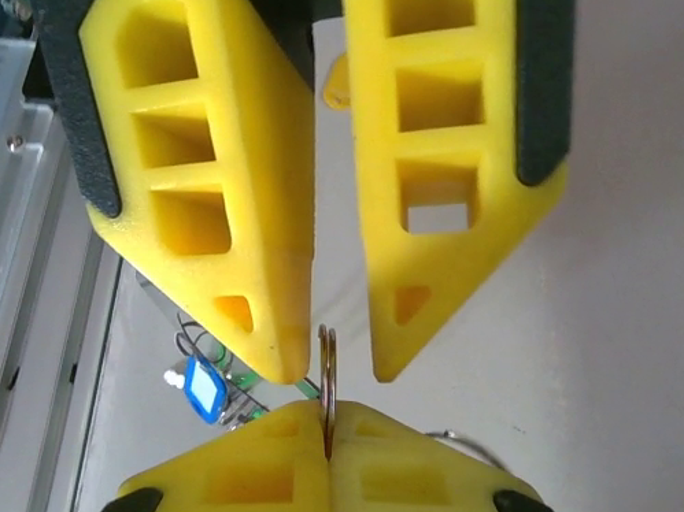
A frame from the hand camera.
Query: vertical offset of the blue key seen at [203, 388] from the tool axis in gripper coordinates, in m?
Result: The gripper should go 0.125 meters down.
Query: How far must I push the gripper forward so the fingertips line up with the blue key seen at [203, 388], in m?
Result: It's 0.147 meters.
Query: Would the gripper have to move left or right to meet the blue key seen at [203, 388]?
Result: Looks like left.
